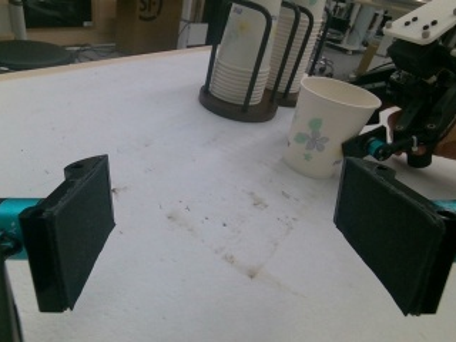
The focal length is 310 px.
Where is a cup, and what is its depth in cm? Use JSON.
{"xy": [321, 128], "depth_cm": 27.8}
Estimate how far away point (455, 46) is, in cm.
27.0
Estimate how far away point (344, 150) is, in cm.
28.4
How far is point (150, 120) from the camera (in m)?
0.347
